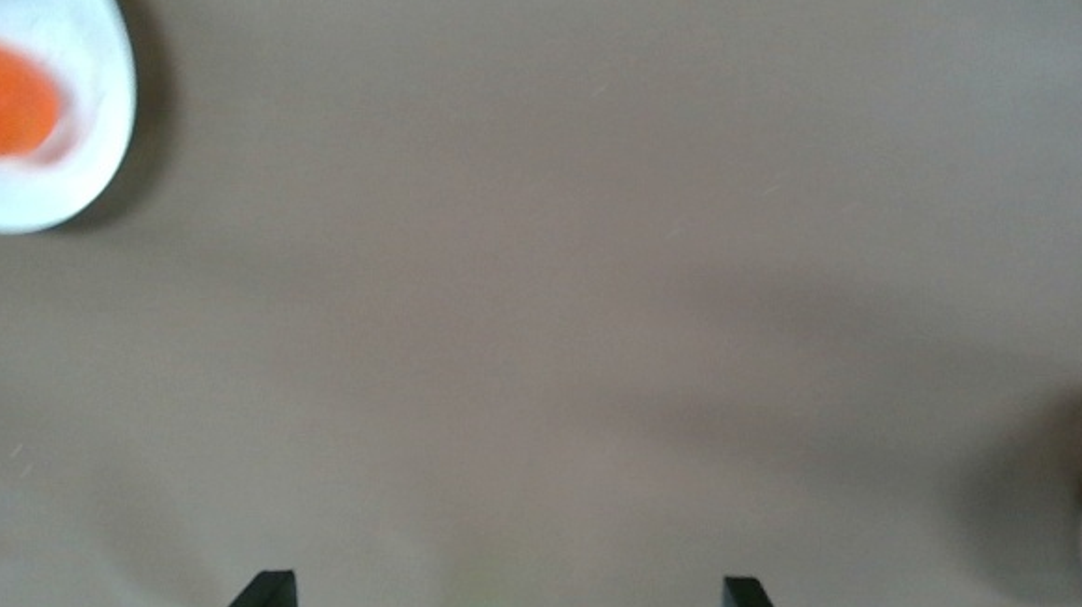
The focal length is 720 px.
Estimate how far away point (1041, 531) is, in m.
0.567
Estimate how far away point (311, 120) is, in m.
0.493
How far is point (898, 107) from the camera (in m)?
0.461
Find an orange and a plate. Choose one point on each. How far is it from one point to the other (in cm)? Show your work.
Orange: at (4, 97), depth ≈ 44.8 cm
Plate: at (47, 179), depth ≈ 49.4 cm
Gap in the image plane ≈ 4.2 cm
Depth gap = 49.4 − 44.8 = 4.6 cm
Distance = √(gap in the image plane² + depth gap²) = √(4.2² + 4.6²) = 6.2 cm
